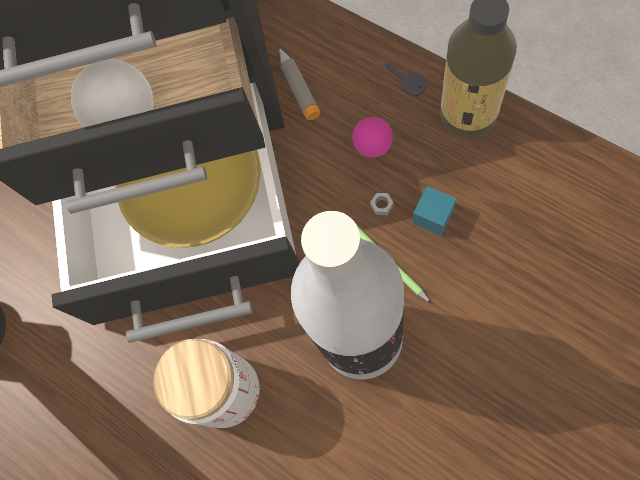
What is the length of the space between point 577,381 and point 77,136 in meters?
0.47

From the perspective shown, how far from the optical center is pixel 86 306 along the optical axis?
590mm

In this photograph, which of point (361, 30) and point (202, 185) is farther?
point (361, 30)

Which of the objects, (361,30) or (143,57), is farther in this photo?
(361,30)

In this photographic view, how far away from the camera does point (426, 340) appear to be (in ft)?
2.04

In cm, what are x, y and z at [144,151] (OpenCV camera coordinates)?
(-14.1, -7.1, 54.2)

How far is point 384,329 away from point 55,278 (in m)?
0.39

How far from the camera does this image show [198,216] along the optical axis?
666 millimetres

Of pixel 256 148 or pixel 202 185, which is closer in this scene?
pixel 256 148

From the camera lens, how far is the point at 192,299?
64.1cm

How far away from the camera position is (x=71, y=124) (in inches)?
23.95

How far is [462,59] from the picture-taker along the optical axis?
56.7 centimetres

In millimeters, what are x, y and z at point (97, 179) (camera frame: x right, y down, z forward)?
(-187, -51, 569)

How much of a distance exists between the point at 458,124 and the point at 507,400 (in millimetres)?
263

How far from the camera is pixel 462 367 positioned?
2.003ft

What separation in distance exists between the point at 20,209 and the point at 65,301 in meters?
0.19

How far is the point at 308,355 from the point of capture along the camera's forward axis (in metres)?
0.63
